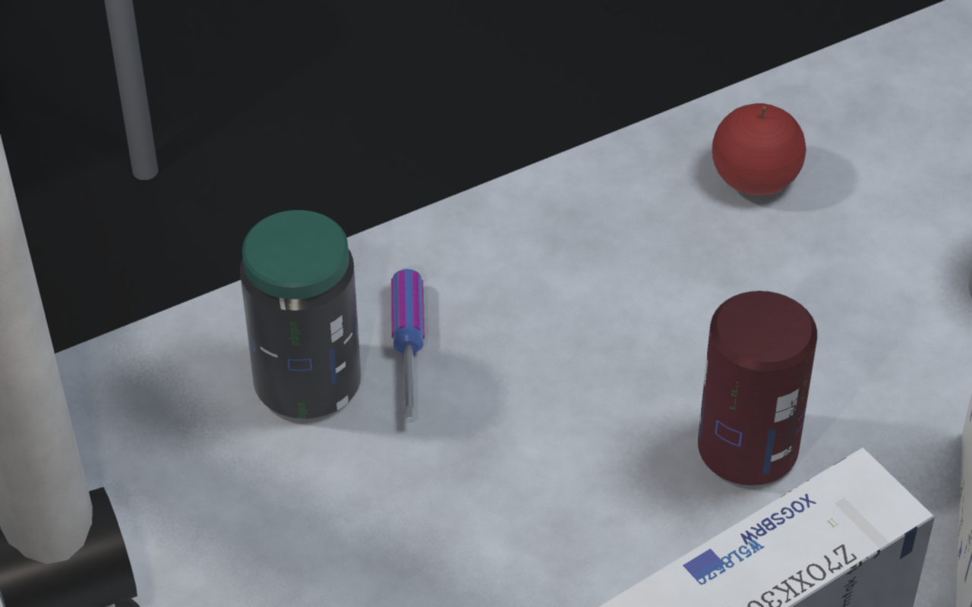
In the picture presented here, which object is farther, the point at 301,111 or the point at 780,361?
the point at 301,111

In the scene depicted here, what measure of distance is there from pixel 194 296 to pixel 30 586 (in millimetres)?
1163

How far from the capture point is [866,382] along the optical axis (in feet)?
5.073

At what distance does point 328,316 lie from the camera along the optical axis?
1452 mm

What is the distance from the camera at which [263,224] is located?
1460mm

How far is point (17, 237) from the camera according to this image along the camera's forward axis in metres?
1.163

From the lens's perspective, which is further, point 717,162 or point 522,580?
point 717,162

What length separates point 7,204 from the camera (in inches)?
45.24

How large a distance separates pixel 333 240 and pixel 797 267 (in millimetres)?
355

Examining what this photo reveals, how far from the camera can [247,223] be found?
8.178 feet

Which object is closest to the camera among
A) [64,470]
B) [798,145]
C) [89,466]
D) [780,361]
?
[64,470]

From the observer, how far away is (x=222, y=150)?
101.07 inches

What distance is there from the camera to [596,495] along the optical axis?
148.4cm

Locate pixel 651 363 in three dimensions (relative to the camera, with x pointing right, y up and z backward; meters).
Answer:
(0.111, -0.040, -1.558)

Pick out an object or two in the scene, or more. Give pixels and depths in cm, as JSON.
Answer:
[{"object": "screwdriver", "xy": [408, 326], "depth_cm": 155.2}]

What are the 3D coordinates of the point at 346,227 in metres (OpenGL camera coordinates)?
(-0.150, 0.082, -2.489)

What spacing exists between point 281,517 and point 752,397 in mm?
309

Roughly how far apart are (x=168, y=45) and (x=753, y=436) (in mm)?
1402
